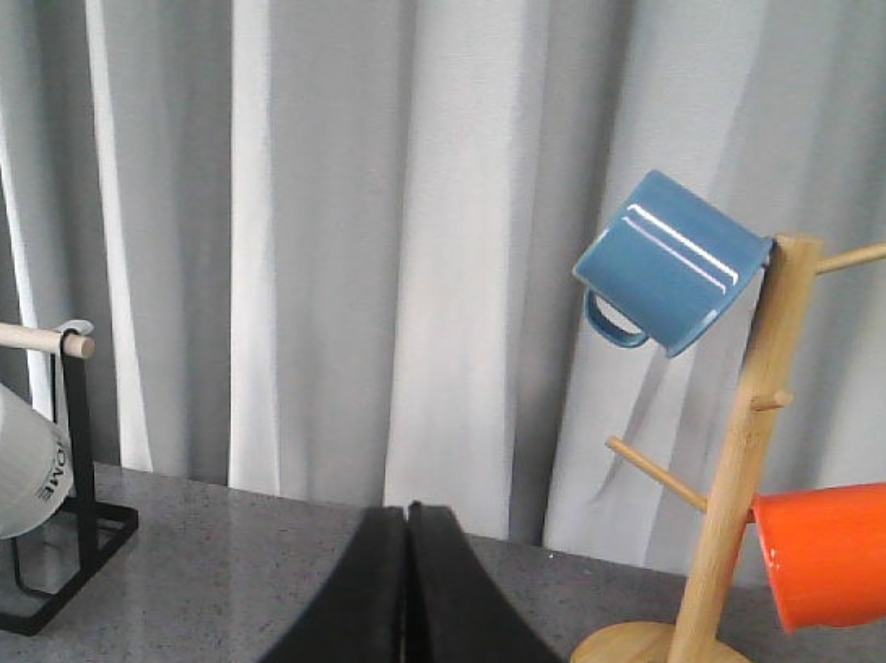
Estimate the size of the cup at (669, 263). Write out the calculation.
True span: about 8.9 cm
Edges: (610, 339), (712, 209)
Span in the image = sqrt((712 - 610)^2 + (339 - 209)^2) = 165 px
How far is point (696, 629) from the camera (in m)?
0.457
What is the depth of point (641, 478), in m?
0.591
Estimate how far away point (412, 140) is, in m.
0.552
